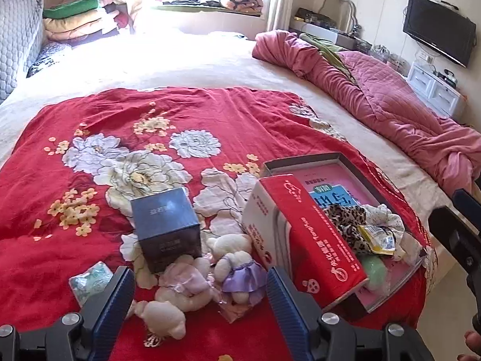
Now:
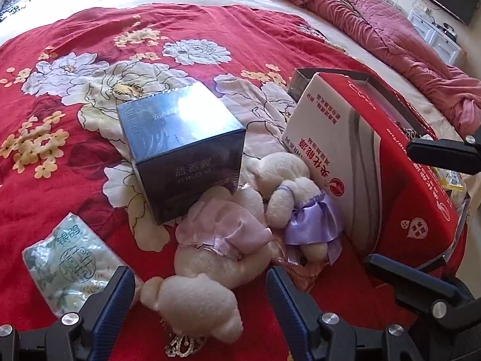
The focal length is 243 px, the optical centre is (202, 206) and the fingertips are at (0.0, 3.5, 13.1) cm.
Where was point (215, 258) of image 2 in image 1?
[175, 294]
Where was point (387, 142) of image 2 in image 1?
[296, 229]
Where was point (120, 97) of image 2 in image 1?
[135, 185]
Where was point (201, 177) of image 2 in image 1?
[176, 249]
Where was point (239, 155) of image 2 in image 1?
[200, 237]
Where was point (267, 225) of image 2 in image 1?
[212, 279]
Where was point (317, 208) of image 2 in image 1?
[243, 271]
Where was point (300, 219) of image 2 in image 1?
[232, 277]
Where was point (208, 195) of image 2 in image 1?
[178, 260]
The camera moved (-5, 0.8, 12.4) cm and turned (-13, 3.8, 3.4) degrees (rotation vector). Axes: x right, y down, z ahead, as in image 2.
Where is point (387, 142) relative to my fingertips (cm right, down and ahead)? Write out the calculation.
In image 1: (296, 229)
Lens distortion: too large to triangulate
Depth ≈ 13.5 cm
Right of the camera ≈ 13.5 cm
Down from the camera ≈ -4.7 cm
From the fingertips = (right, down, depth) − fingertips = (13.5, -4.7, 13.5) − (0.0, 3.5, 13.1) = (13.5, -8.2, 0.4) cm
Would closing now pinch that exact spot? no
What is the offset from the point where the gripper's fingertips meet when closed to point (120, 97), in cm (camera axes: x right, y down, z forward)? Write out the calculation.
In image 1: (135, 185)
Lens distortion: too large to triangulate
Depth ≈ 24.5 cm
Right of the camera ≈ -9.3 cm
Down from the camera ≈ -12.3 cm
From the fingertips = (right, down, depth) − fingertips = (-9.3, -12.3, 24.5) − (0.0, 3.5, 13.1) = (-9.3, -15.8, 11.4) cm
Would closing now pinch that exact spot? no
